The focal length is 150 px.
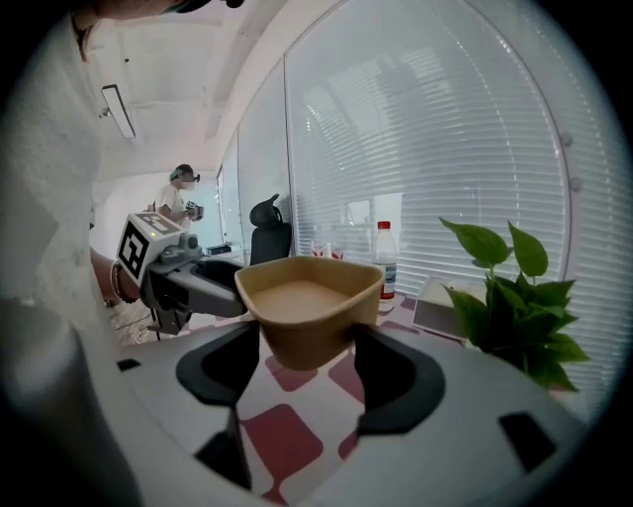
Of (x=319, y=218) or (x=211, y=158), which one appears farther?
(x=211, y=158)

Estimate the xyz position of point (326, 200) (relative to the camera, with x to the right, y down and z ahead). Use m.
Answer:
(0.065, -0.235, 0.648)

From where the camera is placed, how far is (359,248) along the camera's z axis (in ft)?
1.858

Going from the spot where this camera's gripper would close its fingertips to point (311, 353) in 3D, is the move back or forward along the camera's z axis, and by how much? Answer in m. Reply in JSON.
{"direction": "back", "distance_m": 0.027}

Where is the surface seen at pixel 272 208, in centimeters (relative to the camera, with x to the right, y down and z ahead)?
(-22.6, -25.3, 81.6)

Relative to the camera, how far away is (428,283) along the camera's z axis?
29.7 centimetres

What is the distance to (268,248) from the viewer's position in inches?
33.25

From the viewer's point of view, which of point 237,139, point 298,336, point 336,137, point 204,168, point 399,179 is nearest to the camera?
point 298,336

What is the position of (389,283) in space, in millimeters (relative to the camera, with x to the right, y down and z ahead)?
(185, 74, 333)

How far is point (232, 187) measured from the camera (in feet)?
5.867

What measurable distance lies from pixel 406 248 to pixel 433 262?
0.093 metres

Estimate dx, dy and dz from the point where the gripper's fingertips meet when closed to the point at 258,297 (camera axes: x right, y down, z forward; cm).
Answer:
(-4.9, -0.7, 4.1)

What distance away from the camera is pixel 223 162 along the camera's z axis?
214.8 cm

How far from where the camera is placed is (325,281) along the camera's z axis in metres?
0.153

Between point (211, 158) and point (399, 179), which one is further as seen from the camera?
point (211, 158)

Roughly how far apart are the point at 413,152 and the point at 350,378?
570 millimetres

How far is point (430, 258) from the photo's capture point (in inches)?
14.66

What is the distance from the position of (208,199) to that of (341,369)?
3.918 m

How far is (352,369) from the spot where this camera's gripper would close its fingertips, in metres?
0.178

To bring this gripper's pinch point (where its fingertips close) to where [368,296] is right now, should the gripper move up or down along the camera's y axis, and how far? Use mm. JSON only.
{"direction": "up", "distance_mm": 24}

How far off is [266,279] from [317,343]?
0.103 m

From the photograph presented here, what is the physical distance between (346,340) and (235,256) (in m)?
1.577

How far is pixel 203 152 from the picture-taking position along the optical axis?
2632 millimetres

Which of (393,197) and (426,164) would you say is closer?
(426,164)

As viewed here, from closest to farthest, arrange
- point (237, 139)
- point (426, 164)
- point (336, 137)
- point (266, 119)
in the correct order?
1. point (426, 164)
2. point (336, 137)
3. point (266, 119)
4. point (237, 139)

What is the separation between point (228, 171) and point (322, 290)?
2.469 metres

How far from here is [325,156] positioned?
595mm
